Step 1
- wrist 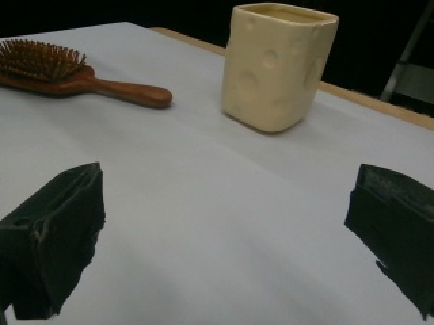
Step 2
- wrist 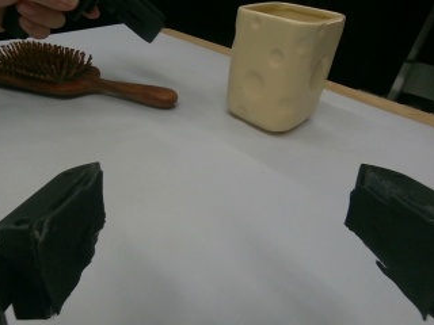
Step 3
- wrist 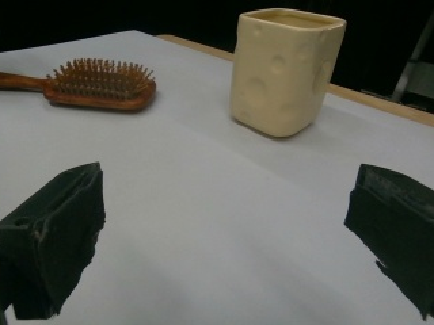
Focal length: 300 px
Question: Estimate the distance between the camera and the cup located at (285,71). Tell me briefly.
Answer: Approximately 27 centimeters.

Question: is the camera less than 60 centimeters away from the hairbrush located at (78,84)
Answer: Yes.

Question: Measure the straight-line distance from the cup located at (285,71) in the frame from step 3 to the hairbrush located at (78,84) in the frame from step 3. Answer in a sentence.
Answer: That's roughly 23 centimeters.

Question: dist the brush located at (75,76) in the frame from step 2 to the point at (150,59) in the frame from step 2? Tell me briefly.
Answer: Best guess: 15 centimeters.

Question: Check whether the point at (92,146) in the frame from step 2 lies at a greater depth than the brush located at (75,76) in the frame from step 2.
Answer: No.

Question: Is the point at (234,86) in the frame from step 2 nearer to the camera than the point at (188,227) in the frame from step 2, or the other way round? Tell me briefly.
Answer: The point at (188,227) in the frame from step 2.

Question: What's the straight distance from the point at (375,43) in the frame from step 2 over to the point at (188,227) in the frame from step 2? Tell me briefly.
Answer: Somewhere around 160 centimeters.

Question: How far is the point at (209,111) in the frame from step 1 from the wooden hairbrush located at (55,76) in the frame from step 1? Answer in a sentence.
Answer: The distance is about 18 centimeters.

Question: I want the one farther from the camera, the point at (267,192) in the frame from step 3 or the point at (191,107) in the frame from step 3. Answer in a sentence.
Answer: That's the point at (191,107) in the frame from step 3.

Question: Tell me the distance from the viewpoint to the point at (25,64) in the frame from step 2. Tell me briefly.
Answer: Somewhere near 33 centimeters.

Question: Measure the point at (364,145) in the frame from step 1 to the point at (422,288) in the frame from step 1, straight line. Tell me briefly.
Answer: About 28 centimeters apart.

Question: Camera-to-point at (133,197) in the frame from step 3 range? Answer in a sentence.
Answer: I'd say 23 centimeters.

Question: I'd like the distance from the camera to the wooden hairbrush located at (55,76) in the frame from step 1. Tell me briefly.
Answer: About 32 centimeters.

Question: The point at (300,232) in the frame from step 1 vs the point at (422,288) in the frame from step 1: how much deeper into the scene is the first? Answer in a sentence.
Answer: The point at (300,232) in the frame from step 1 is 14 centimeters farther back.

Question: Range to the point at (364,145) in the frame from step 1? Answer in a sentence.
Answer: The point at (364,145) in the frame from step 1 sits about 32 centimeters away.

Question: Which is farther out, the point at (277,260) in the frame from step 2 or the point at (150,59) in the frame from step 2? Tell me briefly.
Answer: the point at (150,59) in the frame from step 2

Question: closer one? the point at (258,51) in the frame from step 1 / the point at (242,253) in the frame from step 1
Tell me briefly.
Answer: The point at (242,253) in the frame from step 1.

